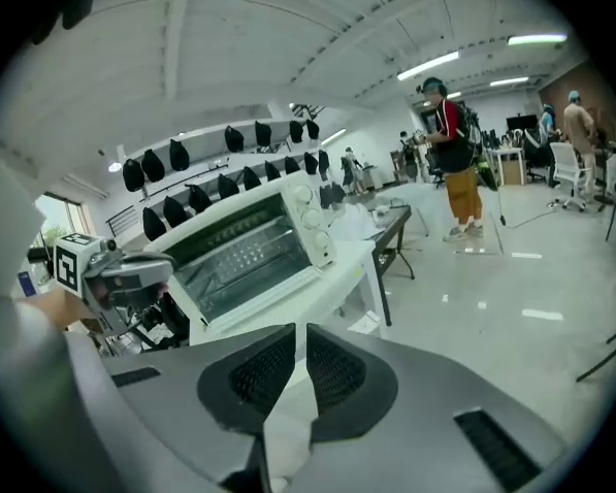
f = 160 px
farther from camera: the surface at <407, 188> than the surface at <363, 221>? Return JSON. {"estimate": true}
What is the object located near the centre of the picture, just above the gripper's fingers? It is a white toaster oven with a glass door.
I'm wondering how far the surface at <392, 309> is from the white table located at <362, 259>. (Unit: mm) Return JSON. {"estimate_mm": 897}
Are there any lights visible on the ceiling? Yes, there are.
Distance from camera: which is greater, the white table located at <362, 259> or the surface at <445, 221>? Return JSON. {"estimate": "surface at <445, 221>"}
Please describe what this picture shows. The picture shows a fisheye view past a gripper toward a white toaster oven in a large, bright workspace, with rows of black items along the wall and several people in the background.
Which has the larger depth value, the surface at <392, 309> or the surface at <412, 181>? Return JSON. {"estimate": "surface at <412, 181>"}
